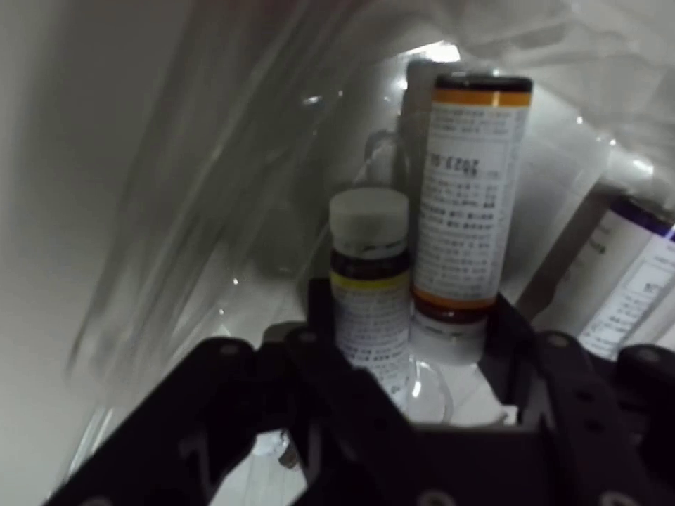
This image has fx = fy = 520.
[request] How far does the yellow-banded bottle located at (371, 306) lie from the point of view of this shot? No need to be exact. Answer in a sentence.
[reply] The yellow-banded bottle located at (371, 306) sits 149 millimeters from the camera.
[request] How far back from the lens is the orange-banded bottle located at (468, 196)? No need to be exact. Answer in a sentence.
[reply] The camera depth at the orange-banded bottle located at (468, 196) is 134 millimeters.
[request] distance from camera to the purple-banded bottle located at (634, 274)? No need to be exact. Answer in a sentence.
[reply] The distance from the camera to the purple-banded bottle located at (634, 274) is 157 millimeters.
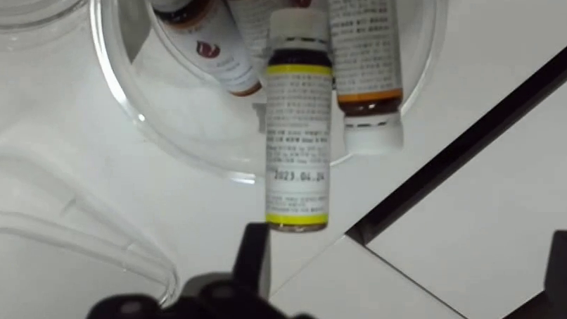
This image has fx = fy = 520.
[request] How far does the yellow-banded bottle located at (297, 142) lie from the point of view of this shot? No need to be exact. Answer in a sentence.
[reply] The yellow-banded bottle located at (297, 142) sits 188 millimeters from the camera.
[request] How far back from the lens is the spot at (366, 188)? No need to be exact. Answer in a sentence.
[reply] The camera depth at the spot at (366, 188) is 308 millimeters.
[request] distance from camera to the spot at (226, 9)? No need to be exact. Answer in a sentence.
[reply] The distance from the camera to the spot at (226, 9) is 213 millimeters.
